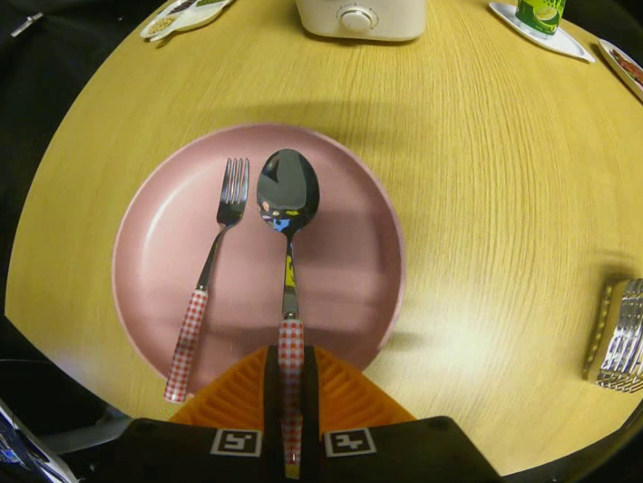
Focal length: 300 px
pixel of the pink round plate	(161, 253)
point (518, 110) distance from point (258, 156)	237 mm.
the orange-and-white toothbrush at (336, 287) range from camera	No orange-and-white toothbrush in this image.
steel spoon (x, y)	(288, 244)
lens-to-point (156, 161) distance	238 mm.
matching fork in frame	True.
